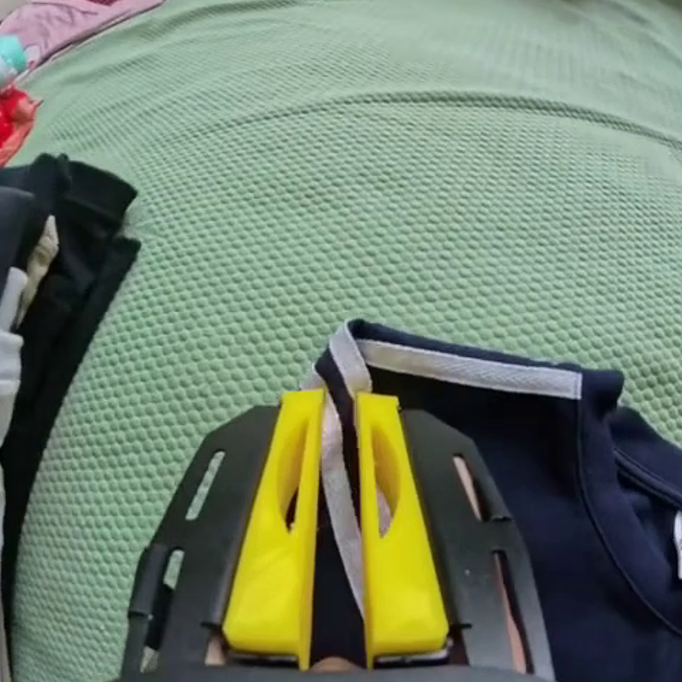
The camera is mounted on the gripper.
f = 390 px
Query: Between point (567, 268) and point (328, 158), which is nearer the lens?
Result: point (567, 268)
Query: Could you estimate how far point (172, 236) is from the camera?
Result: 9.1 inches
Query: Which one is deeper in the image, point (550, 418) or point (352, 80)?
Result: point (352, 80)
Query: What's the camera's distance to point (504, 264)?
Result: 7.8 inches
